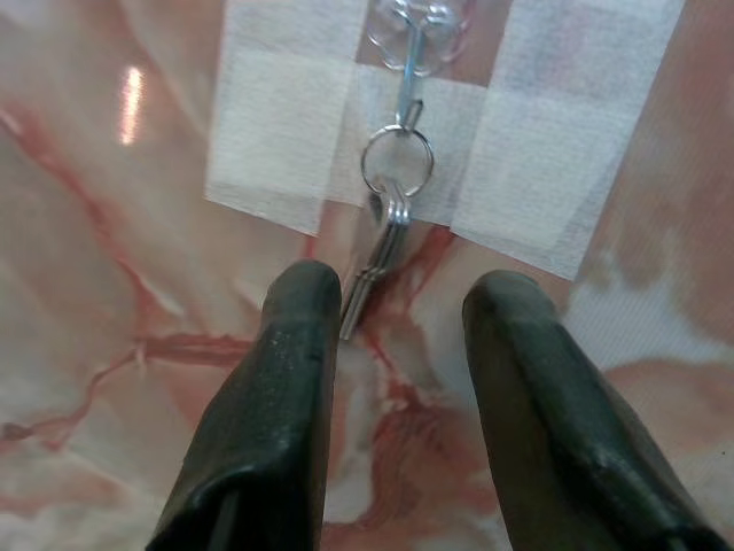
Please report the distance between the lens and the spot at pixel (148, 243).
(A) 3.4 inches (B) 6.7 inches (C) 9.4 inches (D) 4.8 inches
D
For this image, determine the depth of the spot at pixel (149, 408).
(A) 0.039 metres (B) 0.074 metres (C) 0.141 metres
C
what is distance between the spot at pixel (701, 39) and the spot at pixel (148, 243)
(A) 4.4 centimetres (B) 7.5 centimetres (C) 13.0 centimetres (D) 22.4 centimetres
C
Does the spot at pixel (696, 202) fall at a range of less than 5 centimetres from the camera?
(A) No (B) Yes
A
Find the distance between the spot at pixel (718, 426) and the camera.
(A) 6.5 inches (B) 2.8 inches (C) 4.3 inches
C
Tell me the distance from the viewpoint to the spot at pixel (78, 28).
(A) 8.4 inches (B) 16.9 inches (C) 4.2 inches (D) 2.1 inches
C
